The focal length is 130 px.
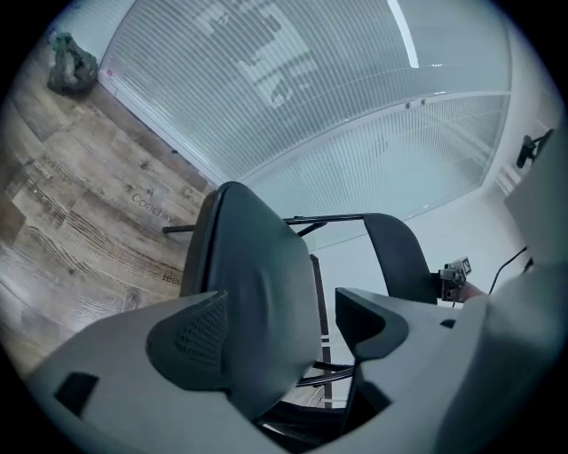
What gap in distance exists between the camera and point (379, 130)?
505 mm

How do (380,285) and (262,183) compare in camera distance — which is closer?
(262,183)

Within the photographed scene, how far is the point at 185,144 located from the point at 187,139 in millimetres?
29

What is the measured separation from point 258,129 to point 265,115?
0.07m

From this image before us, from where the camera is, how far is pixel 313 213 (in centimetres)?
101.8

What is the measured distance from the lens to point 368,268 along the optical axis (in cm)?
122.3

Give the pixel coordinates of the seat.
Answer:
(258, 301)

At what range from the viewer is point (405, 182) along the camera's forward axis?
0.75 meters

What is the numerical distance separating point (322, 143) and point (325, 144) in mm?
18

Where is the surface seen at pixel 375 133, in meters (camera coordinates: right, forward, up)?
(0.468, 0.519, 0.478)

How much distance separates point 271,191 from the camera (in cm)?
82.7

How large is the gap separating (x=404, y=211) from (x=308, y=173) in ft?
3.44

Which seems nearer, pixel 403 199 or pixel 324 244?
pixel 403 199

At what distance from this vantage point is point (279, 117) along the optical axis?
49.0 centimetres

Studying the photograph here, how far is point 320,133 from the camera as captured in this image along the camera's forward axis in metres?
0.54

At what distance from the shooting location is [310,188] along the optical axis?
82.0 centimetres

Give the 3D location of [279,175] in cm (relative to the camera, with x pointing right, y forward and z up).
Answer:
(-2.7, 73.3, 29.7)

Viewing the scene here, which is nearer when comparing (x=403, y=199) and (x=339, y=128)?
(x=339, y=128)
